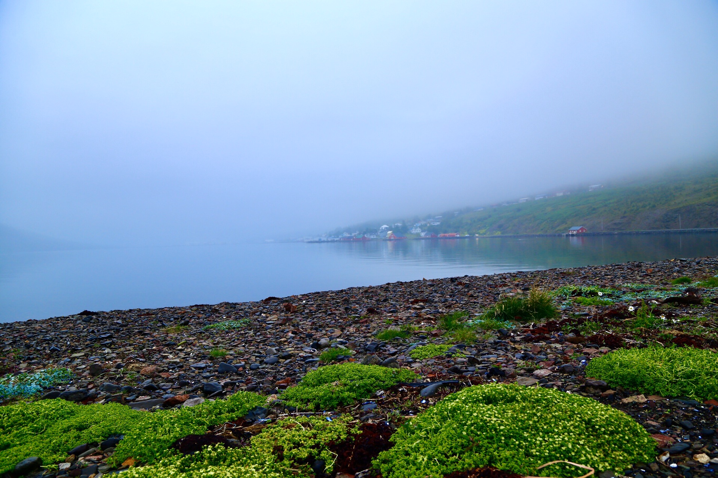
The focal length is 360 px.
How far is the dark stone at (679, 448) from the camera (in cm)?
328.3
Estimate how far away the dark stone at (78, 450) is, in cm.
410.5
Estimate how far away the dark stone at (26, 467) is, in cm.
370.9
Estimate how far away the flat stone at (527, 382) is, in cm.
514.5
